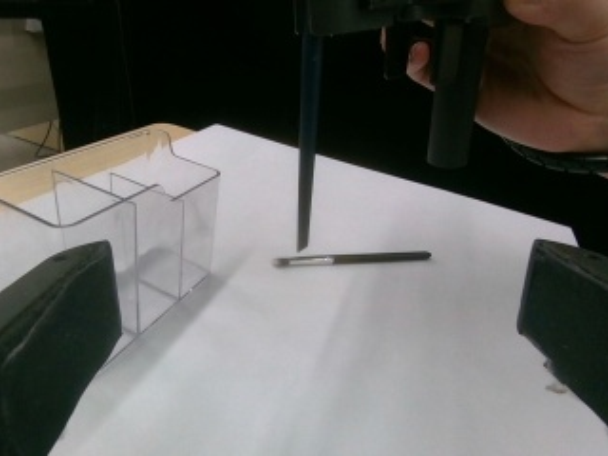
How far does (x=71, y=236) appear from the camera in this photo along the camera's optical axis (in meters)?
0.169

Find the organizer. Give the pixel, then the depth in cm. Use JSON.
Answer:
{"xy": [103, 228], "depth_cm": 18.5}

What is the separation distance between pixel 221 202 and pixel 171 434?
25.1cm

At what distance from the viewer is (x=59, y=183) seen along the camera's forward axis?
0.699 ft

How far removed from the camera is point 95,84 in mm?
1124

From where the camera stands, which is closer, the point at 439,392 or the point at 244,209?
the point at 439,392

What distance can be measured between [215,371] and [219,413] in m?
0.027

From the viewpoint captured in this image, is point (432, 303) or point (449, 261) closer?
point (432, 303)

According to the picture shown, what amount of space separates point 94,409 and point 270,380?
0.315ft

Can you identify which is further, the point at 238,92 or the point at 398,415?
the point at 238,92

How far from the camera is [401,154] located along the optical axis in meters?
0.782

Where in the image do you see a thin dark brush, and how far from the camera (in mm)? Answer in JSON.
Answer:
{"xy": [350, 257], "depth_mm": 363}

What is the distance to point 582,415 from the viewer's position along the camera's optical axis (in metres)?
0.269

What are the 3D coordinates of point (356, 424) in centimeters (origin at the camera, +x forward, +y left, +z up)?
(22.9, -2.9, -10.9)

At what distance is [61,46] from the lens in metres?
1.069

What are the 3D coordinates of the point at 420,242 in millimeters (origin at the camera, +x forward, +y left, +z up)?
(421, -116, -14)

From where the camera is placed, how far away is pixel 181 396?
0.723 feet

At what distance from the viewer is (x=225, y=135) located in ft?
1.912

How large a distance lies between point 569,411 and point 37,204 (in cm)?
34.2
